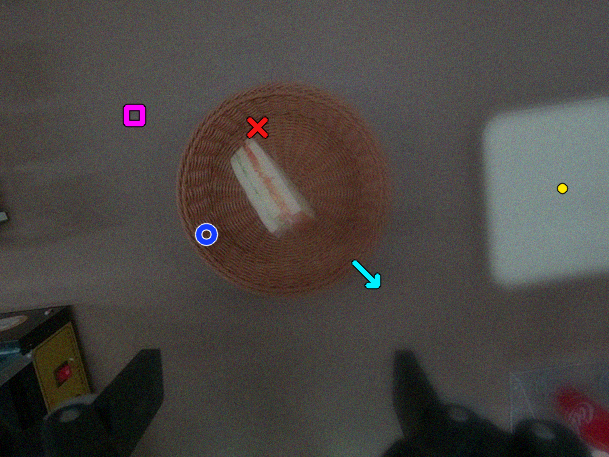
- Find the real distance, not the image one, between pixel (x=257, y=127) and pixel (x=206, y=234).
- 169 millimeters
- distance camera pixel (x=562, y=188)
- 591 millimeters
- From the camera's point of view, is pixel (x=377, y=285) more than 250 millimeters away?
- Yep
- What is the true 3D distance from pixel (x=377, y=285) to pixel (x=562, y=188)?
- 316 millimeters
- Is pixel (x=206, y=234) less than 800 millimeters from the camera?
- Yep
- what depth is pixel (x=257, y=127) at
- 559 millimeters
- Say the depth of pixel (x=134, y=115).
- 567 millimeters
